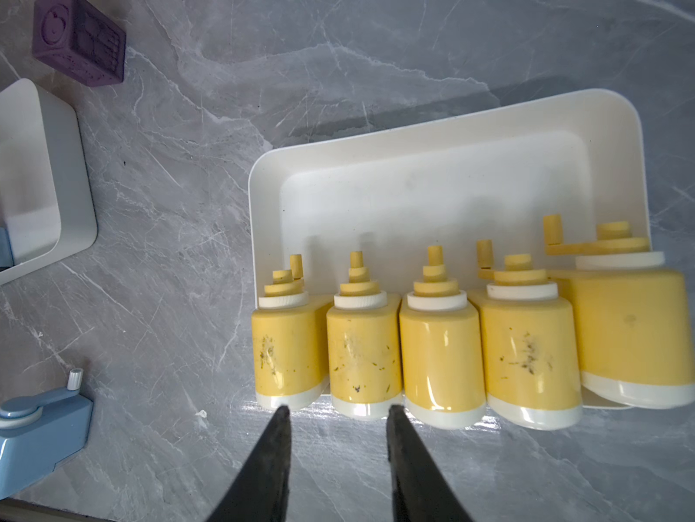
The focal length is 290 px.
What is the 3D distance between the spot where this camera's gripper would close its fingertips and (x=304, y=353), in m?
0.099

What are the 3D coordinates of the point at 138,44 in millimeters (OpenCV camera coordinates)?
(-242, -233, 325)

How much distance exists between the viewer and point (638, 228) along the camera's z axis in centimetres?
18.4

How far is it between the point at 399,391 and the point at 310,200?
17.0cm

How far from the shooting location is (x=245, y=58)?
0.292 meters

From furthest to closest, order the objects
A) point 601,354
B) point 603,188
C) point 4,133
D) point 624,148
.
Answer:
point 4,133
point 603,188
point 624,148
point 601,354

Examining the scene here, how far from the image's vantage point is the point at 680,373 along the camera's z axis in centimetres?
14.0

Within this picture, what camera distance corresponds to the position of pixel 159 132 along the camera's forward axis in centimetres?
31.8

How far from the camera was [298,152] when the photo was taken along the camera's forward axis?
0.793ft

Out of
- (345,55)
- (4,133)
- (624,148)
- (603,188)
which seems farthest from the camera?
(4,133)

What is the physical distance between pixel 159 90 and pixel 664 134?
0.459 meters

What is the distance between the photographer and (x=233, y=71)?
0.295m

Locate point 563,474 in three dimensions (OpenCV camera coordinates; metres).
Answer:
(0.162, 0.150, 0.228)

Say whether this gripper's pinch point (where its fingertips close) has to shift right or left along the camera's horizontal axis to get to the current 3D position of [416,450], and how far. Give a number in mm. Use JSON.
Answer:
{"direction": "right", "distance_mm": 19}

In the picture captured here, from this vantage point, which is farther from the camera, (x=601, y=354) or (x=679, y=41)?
(x=679, y=41)

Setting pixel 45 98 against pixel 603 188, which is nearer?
pixel 603 188

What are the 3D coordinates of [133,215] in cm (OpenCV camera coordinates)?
(-24.7, -4.8, 32.7)

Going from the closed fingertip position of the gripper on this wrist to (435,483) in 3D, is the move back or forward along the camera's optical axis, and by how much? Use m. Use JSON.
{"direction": "back", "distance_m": 0.031}

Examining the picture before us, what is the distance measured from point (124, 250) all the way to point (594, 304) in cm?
42.4

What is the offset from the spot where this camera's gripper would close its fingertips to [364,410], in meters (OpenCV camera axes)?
(0.012, 0.033, 0.078)

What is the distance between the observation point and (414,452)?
74 mm

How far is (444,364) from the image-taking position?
0.165m

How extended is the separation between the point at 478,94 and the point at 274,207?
196 millimetres

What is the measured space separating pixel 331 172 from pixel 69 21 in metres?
0.301

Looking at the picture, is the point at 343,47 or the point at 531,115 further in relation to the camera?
the point at 343,47

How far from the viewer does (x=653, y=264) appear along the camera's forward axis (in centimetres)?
14.8

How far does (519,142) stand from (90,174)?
461 millimetres
